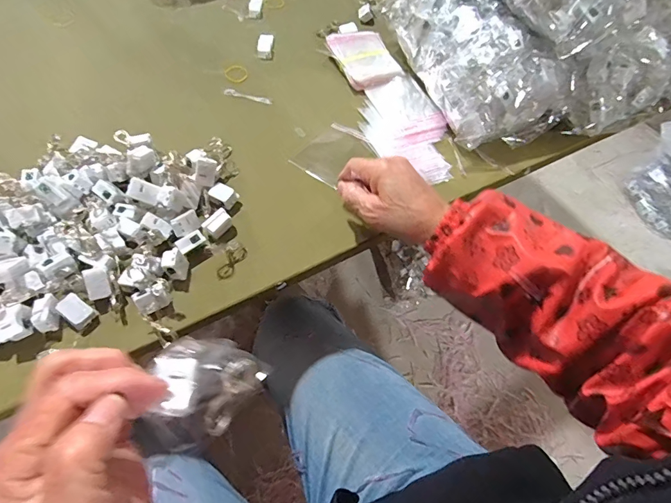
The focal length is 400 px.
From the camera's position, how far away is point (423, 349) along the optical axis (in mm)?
913

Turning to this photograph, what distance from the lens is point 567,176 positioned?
48.59 inches

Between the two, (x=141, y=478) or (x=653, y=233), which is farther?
(x=653, y=233)

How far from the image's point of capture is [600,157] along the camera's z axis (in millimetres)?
1282

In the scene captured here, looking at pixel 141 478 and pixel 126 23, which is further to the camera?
pixel 126 23

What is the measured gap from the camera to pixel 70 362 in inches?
7.58

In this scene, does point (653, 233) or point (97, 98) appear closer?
point (97, 98)

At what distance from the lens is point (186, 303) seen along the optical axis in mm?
356

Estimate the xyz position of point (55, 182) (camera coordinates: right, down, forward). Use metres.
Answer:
(-0.272, -0.067, 0.390)

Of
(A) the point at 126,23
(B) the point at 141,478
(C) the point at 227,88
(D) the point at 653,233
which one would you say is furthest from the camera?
(D) the point at 653,233

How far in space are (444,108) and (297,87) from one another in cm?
19.5

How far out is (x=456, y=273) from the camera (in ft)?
1.022

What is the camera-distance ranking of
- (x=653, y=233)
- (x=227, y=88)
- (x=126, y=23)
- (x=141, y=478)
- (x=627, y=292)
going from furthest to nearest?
1. (x=653, y=233)
2. (x=126, y=23)
3. (x=227, y=88)
4. (x=627, y=292)
5. (x=141, y=478)

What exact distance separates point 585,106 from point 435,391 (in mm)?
621

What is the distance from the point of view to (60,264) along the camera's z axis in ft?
1.164

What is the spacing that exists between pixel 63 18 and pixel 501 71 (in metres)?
0.624

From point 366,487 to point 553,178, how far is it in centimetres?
114.7

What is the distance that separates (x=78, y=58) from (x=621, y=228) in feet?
4.371

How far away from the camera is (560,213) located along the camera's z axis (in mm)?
1148

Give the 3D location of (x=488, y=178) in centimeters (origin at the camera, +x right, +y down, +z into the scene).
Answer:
(17.4, -8.3, 45.0)

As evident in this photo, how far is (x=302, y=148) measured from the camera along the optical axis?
0.470 meters

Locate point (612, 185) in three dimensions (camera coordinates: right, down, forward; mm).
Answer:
(858, -203, 1220)

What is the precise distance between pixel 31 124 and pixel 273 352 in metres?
0.382
